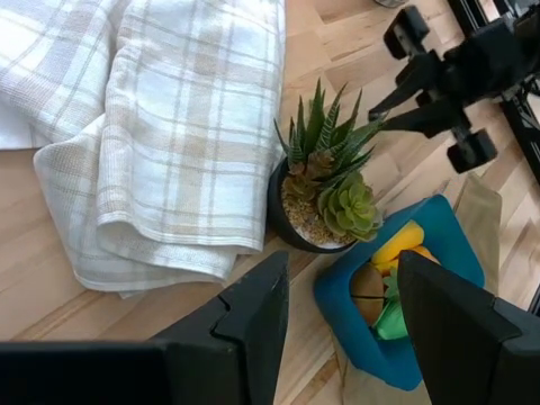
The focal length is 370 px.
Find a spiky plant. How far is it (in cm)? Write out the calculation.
Location: (323, 145)
Opposite edges: (297, 114), (351, 171)
Size in pixels = √((351 − 297)² + (171 − 114)²) = 79 px
Actual size ≈ 6.5 cm
Depth = focal length × actual size ÷ size in pixels = 370 × 6.5 ÷ 79 = 30.4 cm
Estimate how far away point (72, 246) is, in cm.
23.8
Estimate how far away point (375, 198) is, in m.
0.451
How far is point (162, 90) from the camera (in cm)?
30.4
